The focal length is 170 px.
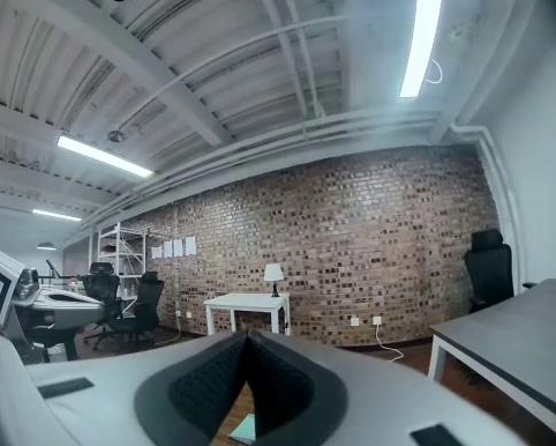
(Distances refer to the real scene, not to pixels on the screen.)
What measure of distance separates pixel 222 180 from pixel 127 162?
1290 millimetres

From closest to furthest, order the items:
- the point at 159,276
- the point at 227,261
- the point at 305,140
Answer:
the point at 305,140
the point at 227,261
the point at 159,276

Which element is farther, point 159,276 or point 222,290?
point 159,276

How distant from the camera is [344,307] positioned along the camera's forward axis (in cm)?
176.6

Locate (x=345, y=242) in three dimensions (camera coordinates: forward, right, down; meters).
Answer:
(1.914, 0.755, 0.202)

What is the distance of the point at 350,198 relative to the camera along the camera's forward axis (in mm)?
1995

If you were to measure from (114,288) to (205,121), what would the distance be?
241.3cm

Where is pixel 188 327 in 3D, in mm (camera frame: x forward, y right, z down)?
(2144, -1333, 1599)

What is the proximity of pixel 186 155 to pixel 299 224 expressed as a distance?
200.4cm

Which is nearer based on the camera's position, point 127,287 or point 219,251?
point 219,251

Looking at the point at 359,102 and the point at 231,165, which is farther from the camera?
the point at 231,165

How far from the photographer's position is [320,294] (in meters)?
1.86

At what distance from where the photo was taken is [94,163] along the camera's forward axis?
183.7 centimetres

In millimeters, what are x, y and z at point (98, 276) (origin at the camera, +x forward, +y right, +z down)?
(1451, -2278, 646)

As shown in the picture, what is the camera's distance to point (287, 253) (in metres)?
2.04

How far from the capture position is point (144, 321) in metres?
1.52

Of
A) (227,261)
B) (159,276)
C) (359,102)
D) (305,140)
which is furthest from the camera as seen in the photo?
(159,276)

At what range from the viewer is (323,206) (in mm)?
2050

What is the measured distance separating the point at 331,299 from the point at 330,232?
747 millimetres

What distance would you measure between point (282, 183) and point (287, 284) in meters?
1.26

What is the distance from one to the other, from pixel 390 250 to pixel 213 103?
2.50 metres

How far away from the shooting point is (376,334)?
160.9 centimetres

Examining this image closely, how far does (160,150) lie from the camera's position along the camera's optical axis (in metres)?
2.15
